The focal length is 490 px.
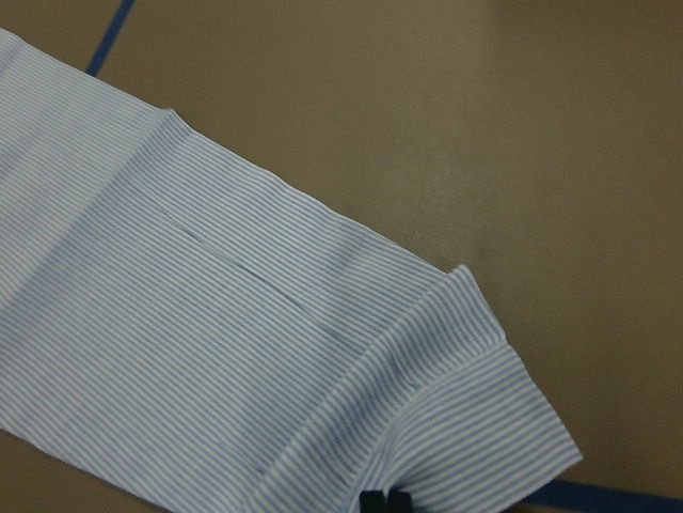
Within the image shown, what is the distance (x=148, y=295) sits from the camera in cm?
24.4

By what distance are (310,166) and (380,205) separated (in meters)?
0.047

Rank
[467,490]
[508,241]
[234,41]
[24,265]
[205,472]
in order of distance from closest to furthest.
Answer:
[467,490] → [205,472] → [508,241] → [24,265] → [234,41]

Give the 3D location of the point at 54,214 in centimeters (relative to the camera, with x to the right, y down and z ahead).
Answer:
(-15.9, -2.2, 27.2)

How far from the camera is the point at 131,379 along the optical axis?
0.226 m

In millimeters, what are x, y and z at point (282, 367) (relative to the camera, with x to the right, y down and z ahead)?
(-27, 50, 222)

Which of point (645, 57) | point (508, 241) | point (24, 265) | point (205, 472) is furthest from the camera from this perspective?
point (645, 57)

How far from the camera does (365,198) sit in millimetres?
258

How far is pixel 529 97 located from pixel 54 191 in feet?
0.895

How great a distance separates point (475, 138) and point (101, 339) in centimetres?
21.6

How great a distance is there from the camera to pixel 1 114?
12.23 inches

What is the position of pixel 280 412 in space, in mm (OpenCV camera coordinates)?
(-27, 68, 214)

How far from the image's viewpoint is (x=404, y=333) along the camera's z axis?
21.3cm

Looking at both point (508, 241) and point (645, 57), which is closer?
point (508, 241)

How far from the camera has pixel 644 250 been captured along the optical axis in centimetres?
23.0

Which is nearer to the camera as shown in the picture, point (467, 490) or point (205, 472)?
point (467, 490)

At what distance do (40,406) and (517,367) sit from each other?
0.210 metres

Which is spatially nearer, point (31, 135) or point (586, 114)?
point (586, 114)

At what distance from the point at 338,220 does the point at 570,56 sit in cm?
17.0

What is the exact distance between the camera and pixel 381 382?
8.12 inches

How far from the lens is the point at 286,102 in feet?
0.959

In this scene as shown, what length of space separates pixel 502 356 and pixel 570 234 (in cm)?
7.9

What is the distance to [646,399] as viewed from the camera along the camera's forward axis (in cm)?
20.2
